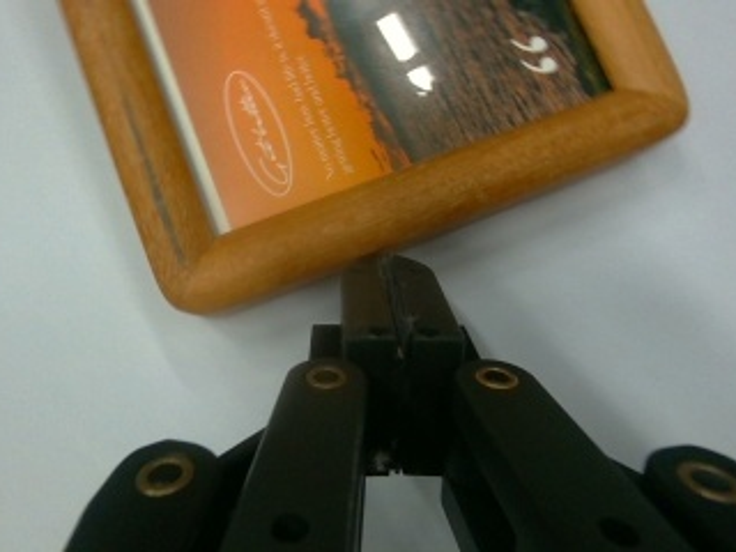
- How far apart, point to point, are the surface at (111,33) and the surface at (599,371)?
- 0.163 m
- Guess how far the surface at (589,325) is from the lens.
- 0.140 m
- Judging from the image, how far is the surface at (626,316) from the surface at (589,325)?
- 0.010 m
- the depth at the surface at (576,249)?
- 0.146 m
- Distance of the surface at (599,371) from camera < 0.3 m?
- yes
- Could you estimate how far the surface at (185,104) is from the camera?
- 0.142 m
